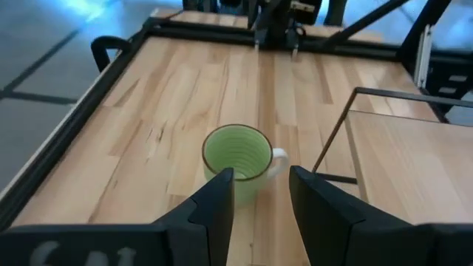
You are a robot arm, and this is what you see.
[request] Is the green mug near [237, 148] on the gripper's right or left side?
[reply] left
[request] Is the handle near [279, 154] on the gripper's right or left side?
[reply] right
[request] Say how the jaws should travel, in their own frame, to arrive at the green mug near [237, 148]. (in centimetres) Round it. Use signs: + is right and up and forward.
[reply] -1, -8, 22
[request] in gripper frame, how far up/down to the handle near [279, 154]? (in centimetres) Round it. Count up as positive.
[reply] -8
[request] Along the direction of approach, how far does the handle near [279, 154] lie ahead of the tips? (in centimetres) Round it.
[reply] 20
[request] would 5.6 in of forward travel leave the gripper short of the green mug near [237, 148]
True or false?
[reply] true
